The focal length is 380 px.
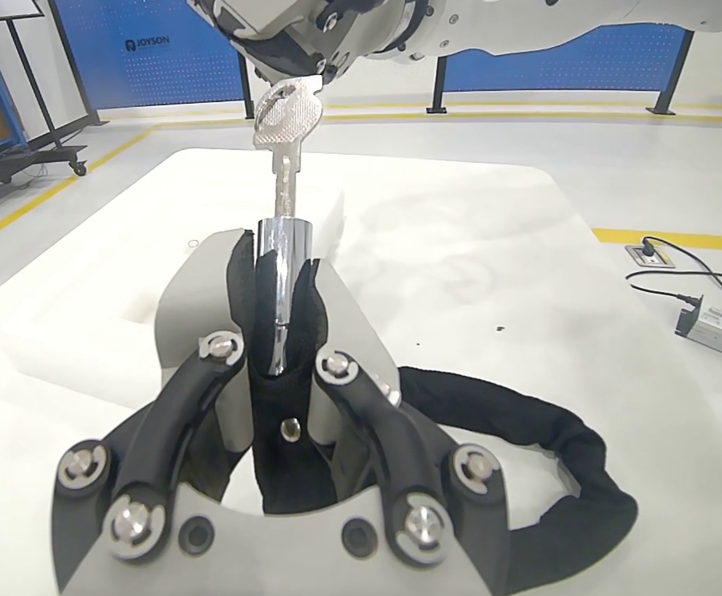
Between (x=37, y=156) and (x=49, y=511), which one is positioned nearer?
(x=49, y=511)

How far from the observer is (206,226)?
1.195ft

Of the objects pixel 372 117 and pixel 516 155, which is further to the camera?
pixel 372 117

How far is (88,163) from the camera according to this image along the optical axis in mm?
2270

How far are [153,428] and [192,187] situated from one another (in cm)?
41.7

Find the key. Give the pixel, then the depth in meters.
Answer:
(289, 115), 0.117 meters

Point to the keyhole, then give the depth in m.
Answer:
(285, 224), 0.117 m

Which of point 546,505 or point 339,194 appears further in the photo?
point 339,194

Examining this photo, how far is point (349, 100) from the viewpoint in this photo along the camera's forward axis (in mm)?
2950

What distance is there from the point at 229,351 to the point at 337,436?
3.1 cm

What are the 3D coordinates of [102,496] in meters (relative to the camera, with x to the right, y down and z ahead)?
(-0.046, 0.036, 0.062)

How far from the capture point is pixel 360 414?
8.2cm

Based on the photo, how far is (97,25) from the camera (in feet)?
8.136

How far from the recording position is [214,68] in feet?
8.904

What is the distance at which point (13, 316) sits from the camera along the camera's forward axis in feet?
0.763

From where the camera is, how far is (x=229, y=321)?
0.096m

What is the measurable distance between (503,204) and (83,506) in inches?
20.62

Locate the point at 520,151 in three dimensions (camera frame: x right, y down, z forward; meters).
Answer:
(0.889, -0.818, 2.268)

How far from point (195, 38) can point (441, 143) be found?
6.589 ft
